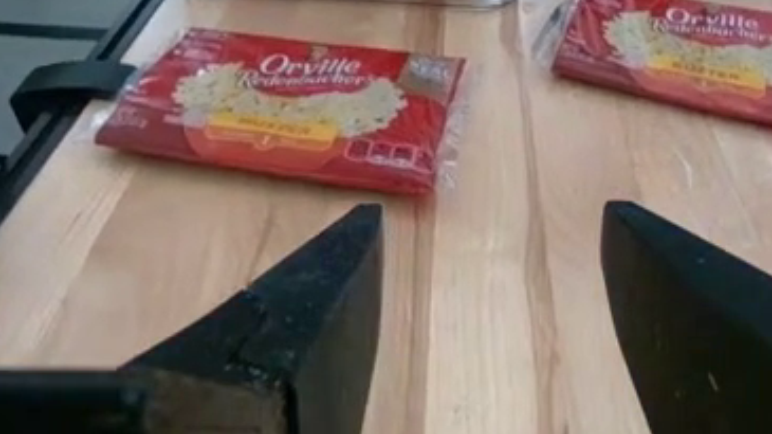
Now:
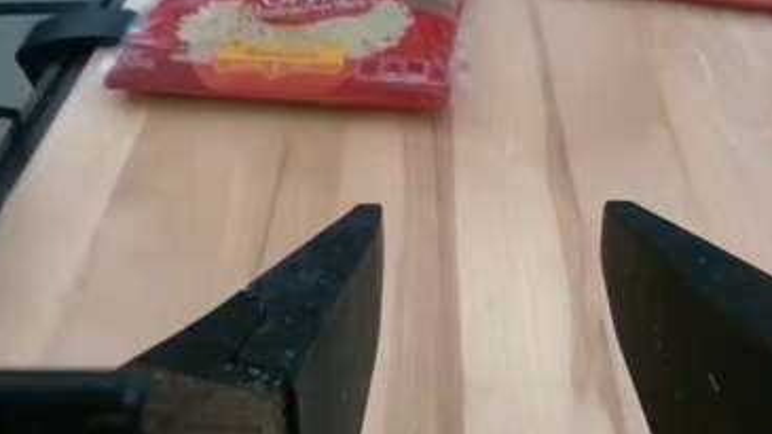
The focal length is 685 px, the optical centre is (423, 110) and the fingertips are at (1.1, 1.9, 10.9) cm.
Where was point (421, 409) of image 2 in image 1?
out of view
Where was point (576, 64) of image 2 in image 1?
[562, 161]
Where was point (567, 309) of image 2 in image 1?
[533, 417]
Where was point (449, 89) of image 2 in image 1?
[435, 177]
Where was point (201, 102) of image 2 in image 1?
[189, 167]
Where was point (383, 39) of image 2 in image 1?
[375, 119]
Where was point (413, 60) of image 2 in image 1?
[402, 144]
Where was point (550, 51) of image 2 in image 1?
[538, 146]
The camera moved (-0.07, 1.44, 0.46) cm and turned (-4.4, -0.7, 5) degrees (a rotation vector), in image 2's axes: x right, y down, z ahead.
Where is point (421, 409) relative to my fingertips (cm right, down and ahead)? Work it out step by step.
In image 1: out of view, so can't triangulate
Depth by eye ≈ 20.3 cm
Right of the camera = (x − centre x) × depth / focal length = (421 − 423) × 20.3 / 685 = -0.1 cm
Down from the camera = (y − centre y) × depth / focal length = (409 − 110) × 20.3 / 685 = 8.9 cm
Offset = (right, down, depth) − fingertips = (-0.1, 8.9, 20.3) − (1.1, 1.9, 10.9) = (-1.2, 7.0, 9.4) cm
Between the fingers? no
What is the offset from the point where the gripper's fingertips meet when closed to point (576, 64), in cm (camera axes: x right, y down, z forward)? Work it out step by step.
In image 1: (562, 161)
Lens distortion: small
Corrected for the turn = (562, 161) rotated by (4.4, 0.7, -5) degrees = (572, 96)
Parallax in y = 96 − 64 = 32 px
Pixels from centre = 96 − 110 = -14 px
Depth = (focal length × move down − pixels from centre × move ahead) / parallax = (685 × 1.44 − (-14) × 0.46) / 32 = (986.4 − (-6.44)) / 32 = 992.84 / 32 = 31.0 cm
Right of the camera = (x − centre x) × depth / focal length = (576 − 423) × 31.0 / 685 = 6.9 cm
Down from the camera = (y − centre y) × depth / focal length = (64 − 110) × 31.0 / 685 = -2.1 cm
Offset = (right, down, depth) − fingertips = (6.9, -2.1, 31.0) − (1.1, 1.9, 10.9) = (5.8, -4.0, 20.1) cm
Between the fingers? no
